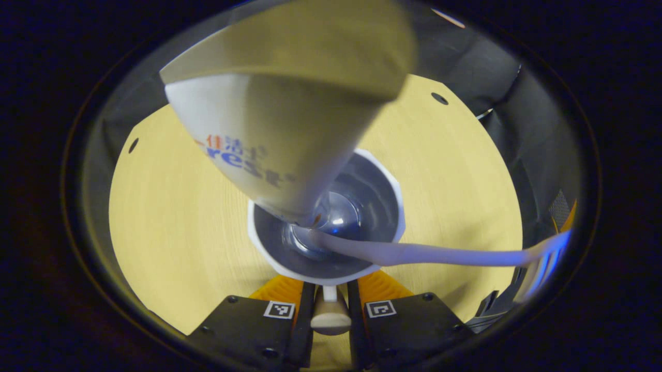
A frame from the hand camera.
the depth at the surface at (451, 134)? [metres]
0.229 metres.
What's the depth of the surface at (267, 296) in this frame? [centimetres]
7.6 centimetres.
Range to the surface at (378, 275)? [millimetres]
98 millimetres.
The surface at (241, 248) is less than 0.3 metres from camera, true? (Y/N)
Y.
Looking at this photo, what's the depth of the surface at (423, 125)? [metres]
0.221 metres.
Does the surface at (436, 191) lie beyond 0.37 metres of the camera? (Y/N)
N.
